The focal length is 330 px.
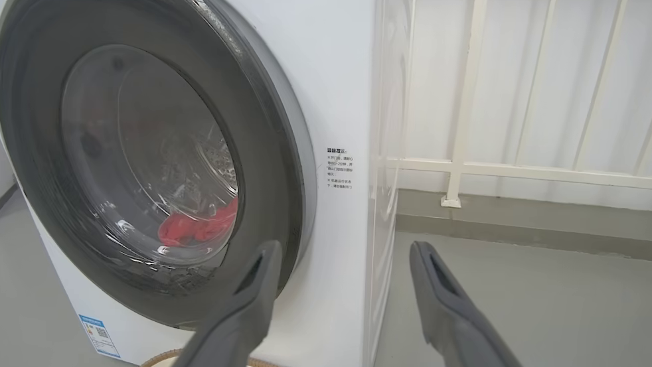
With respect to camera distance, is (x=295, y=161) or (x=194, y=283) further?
(x=194, y=283)

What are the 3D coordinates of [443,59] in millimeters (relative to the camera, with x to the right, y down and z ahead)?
(422, -444, 1214)

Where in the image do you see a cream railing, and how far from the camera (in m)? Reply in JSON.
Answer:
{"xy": [574, 171], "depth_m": 1.108}

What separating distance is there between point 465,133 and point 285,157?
40.39 inches

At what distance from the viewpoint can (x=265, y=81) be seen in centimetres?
31.2

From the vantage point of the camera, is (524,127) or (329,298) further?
(524,127)

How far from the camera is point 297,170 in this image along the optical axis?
33.1 cm

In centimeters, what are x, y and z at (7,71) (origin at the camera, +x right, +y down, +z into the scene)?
(-40.3, -14.2, 42.2)

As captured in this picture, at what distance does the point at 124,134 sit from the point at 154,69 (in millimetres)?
141

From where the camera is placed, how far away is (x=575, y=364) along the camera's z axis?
24.74 inches

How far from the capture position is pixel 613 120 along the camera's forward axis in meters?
1.080

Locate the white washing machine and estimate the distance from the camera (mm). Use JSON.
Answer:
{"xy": [342, 92], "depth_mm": 341}

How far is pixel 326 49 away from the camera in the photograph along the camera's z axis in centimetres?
33.3

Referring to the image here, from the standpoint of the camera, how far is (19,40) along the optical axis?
1.310ft

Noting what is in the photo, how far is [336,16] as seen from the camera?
12.66 inches

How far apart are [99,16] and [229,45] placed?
0.171 metres

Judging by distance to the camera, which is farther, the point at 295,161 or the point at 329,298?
the point at 329,298

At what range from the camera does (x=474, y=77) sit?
1.103 metres

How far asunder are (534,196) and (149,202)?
4.451 ft
